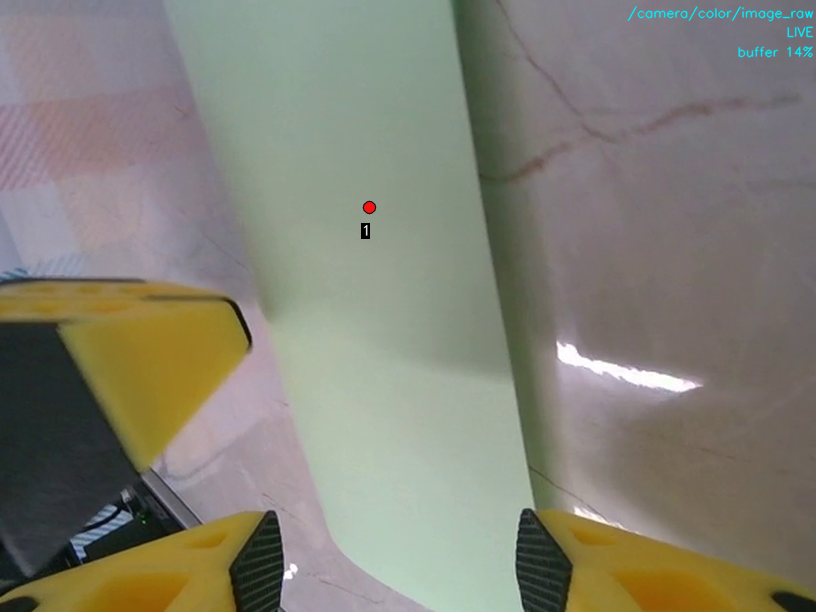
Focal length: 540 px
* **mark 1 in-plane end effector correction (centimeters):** 1 to the left, then 4 up
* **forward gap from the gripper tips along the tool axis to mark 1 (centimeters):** 5
